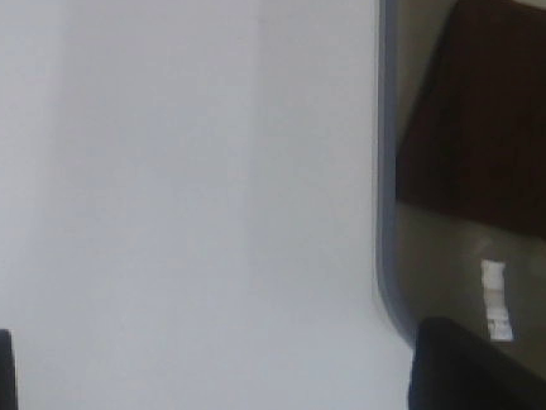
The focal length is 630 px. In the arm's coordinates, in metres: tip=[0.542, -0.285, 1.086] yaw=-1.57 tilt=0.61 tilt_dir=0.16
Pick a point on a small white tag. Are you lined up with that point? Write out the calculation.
Small white tag: pixel (494, 298)
Going straight down, the gripper lands at: (246, 360)
Offset right in the picture ≈ 0.166 m
Offset up in the picture ≈ 0.041 m
Picture right, in the arm's axes = (cos(yaw), sin(yaw)) = (cos(-1.57), sin(-1.57)) = (0.001, -1.000)
Picture up, in the arm's axes = (-sin(yaw), cos(yaw)) = (1.000, 0.001)
Move = offset right · picture right + offset up · picture up = 0.166 · (0.001, -1.000) + 0.041 · (1.000, 0.001) = (0.041, -0.166) m
Goal = tip + move = (0.542, -0.285) + (0.041, -0.166) = (0.583, -0.451) m
Distance to move = √(0.041² + (-0.166)²) = 0.171 m
Lined up (within 0.02 m)? 0.171 ≥ 0.02, so no
